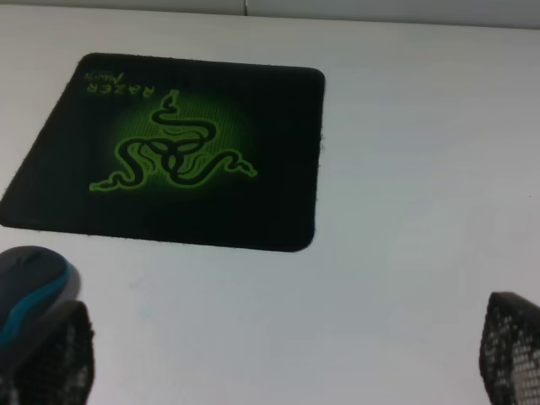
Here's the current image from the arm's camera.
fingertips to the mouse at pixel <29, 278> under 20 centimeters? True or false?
false

